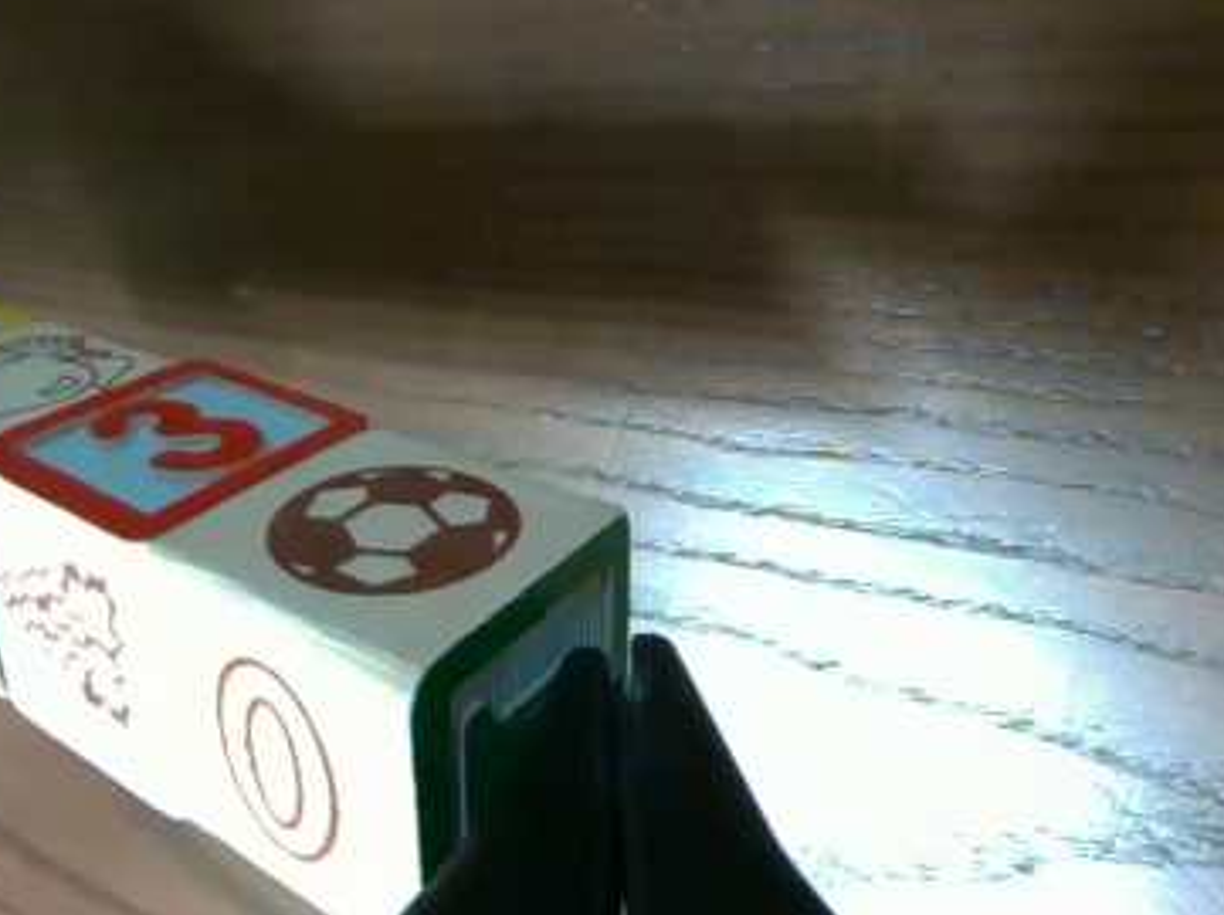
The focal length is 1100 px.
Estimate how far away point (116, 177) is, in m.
0.19
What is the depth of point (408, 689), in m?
0.08
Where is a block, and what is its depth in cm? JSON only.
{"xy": [296, 594], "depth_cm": 9.0}
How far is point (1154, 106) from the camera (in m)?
0.12
